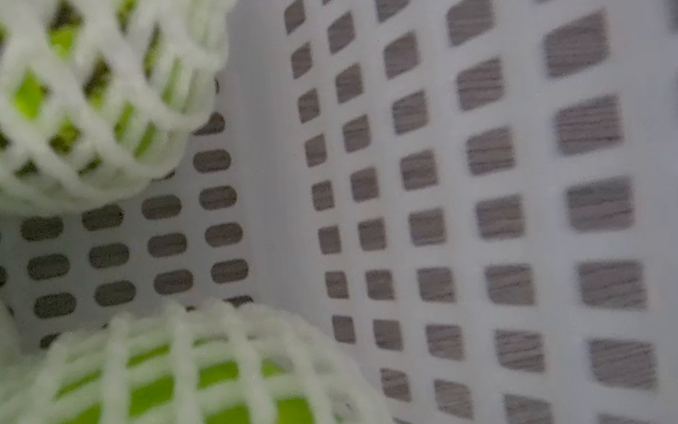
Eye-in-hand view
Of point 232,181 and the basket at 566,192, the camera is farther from point 232,181.
